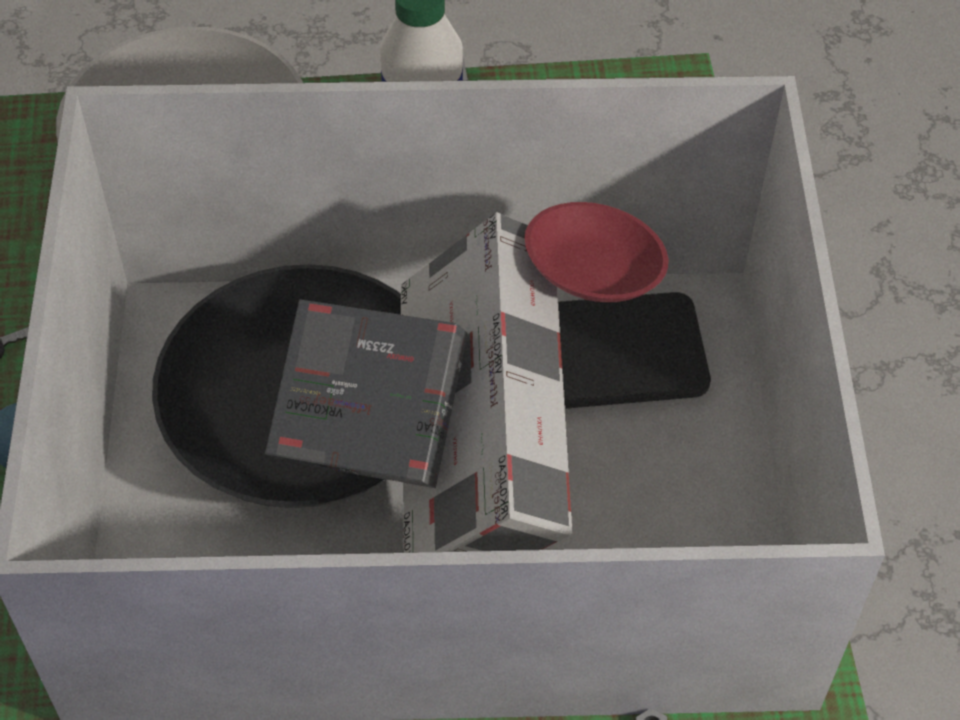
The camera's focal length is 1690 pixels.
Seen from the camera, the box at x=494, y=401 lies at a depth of 85.6 cm.
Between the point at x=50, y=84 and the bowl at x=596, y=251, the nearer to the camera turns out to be the bowl at x=596, y=251.
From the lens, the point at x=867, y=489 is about 77.8 cm away.
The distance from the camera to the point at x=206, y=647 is 81.5 cm.
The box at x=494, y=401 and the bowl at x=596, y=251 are 11.9 cm apart.
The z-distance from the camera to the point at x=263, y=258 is 103.9 cm.
